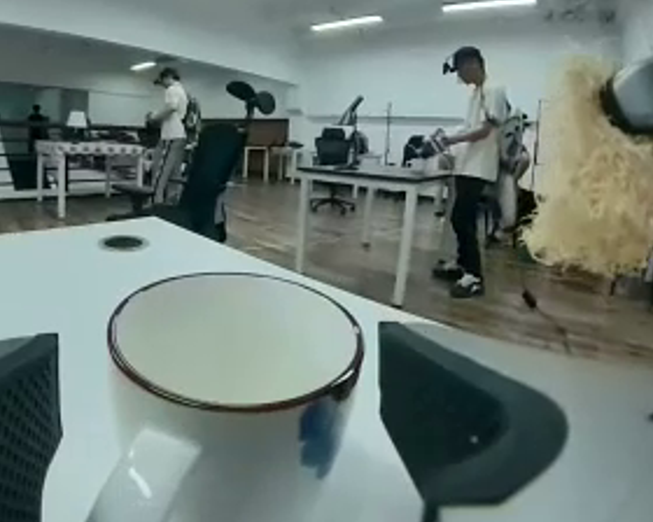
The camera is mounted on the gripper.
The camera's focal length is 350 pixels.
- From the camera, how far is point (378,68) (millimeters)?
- It's roughly 5849 mm from the lens.
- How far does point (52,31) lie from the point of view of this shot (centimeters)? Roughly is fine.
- Around 275 cm.
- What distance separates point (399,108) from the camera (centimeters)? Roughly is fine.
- About 599 cm from the camera.
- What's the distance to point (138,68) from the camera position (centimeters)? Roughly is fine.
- Depth: 560 cm.
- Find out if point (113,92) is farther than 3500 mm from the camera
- Yes.
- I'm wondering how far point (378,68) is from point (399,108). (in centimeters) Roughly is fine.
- Straight line: 82 cm.
